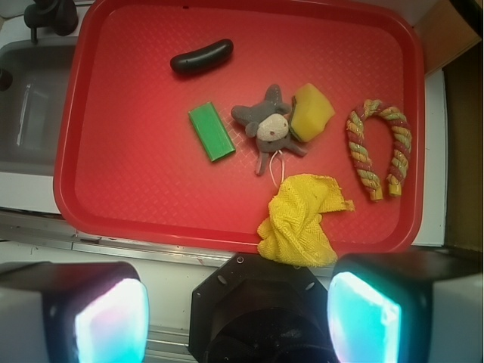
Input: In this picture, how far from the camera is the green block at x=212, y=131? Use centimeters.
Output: 26.9 centimeters.
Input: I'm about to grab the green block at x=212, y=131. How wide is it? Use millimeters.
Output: 29 millimeters.
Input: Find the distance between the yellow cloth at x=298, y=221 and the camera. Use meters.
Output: 0.226 meters.
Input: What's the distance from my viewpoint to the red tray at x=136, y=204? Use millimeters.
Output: 284 millimeters.
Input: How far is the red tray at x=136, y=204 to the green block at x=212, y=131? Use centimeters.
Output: 11.9 centimeters.
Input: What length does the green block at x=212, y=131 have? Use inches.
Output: 2.4 inches.
